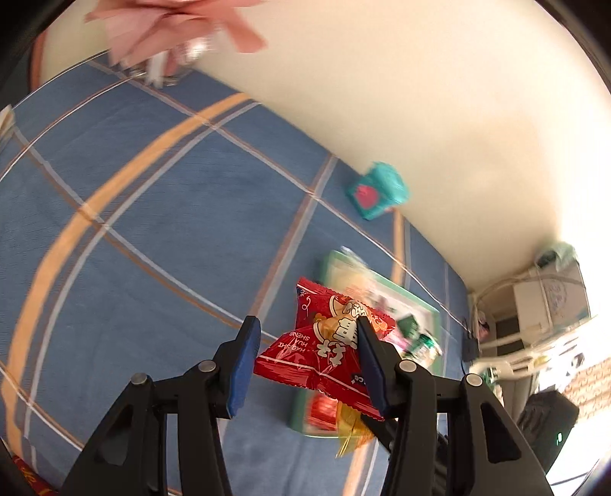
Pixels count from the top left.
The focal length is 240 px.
Is the gap between the camera and the spot at pixel (353, 147) smaller than 10 inches?
1. Yes
2. No
=> 2
Is the spot at pixel (246, 110) farther from the camera than the spot at pixel (215, 263)?
1. Yes
2. No
=> 1
How far apart, point to point, are the spot at pixel (310, 335) and the spot at pixel (406, 242)?
1. 44.6 inches
2. 10.9 inches
3. 17.4 inches
4. 27.9 inches
=> 3
Distance between the spot at pixel (215, 263) and the spot at pixel (246, 110) please
1. 25.6 inches
2. 12.0 inches
3. 17.6 inches
=> 2
Estimate, in the real 3D scene, the distance from the spot at pixel (295, 112) to the spot at pixel (285, 313).
1. 16.4 inches
2. 35.0 inches
=> 1
Need depth of the spot at pixel (295, 112) from the camera.
1. 17.0 inches
2. 5.2 inches
3. 9.4 inches
=> 1
Determine whether the spot at pixel (406, 242) is positioned farther from the camera than the spot at pixel (310, 335).
1. Yes
2. No
=> 1
